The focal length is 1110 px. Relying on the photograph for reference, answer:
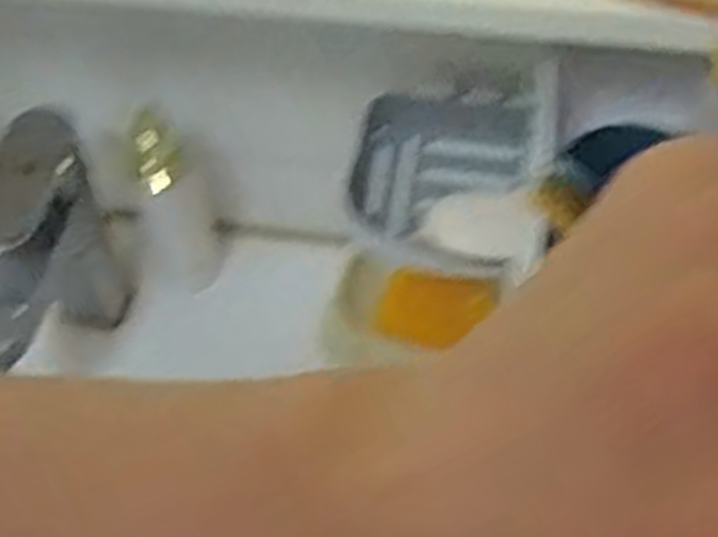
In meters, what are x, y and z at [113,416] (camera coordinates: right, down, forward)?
(-0.045, 0.027, 0.199)

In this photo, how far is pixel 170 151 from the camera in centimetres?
65.5

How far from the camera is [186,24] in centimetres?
63.4

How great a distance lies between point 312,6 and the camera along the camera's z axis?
0.448 m

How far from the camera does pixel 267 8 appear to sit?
1.493 ft

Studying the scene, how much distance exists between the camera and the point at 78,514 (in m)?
0.188

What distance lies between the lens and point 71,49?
0.654 metres

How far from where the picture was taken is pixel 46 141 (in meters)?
0.623

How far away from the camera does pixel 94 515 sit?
7.28 inches

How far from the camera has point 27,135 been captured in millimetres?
616
